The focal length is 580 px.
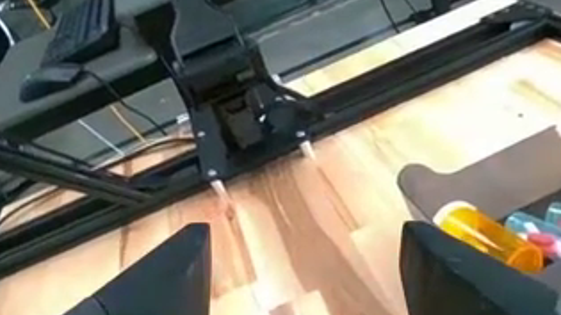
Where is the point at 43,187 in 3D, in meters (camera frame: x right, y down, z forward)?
(-0.331, 0.042, 0.793)

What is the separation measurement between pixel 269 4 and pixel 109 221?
3.175 metres

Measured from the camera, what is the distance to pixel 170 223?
2.047 ft

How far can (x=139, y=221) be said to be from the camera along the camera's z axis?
0.650 m

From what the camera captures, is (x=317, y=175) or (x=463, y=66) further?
(x=463, y=66)

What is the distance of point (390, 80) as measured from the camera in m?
0.689

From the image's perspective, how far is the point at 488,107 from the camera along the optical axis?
0.602 metres

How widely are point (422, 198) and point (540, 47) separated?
0.354 metres

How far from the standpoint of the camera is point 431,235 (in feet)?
0.323

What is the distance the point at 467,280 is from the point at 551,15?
0.688m

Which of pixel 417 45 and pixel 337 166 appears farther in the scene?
pixel 417 45

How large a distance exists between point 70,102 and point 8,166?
0.370 meters

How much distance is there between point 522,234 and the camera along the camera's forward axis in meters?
0.417

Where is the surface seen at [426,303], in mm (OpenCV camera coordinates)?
(23, 23, 93)

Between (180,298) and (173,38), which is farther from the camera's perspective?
(173,38)

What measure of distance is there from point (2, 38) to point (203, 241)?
383.2 centimetres

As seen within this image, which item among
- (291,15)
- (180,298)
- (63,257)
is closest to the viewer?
(180,298)

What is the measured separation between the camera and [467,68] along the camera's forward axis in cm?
67.3

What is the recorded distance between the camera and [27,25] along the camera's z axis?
346.1 centimetres

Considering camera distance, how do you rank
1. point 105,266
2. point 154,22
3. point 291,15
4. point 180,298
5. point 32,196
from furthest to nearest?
point 291,15 → point 154,22 → point 32,196 → point 105,266 → point 180,298

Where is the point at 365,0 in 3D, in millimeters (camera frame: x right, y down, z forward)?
(527, -975, 3581)

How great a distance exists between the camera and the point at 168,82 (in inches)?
39.76

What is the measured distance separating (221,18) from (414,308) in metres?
0.537
